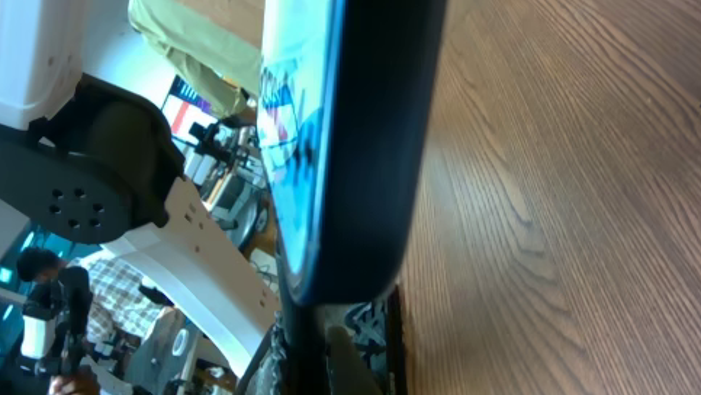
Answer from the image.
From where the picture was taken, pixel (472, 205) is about five hundred thirty-seven millimetres away.
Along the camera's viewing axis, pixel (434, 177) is six hundred thirty-one millimetres out.
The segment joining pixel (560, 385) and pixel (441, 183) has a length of two hundred ninety-eight millimetres.
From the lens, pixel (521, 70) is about five hundred sixty-eight millimetres away.
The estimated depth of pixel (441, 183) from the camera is six hundred ten millimetres.
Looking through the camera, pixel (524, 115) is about five hundred twenty-six millimetres away.
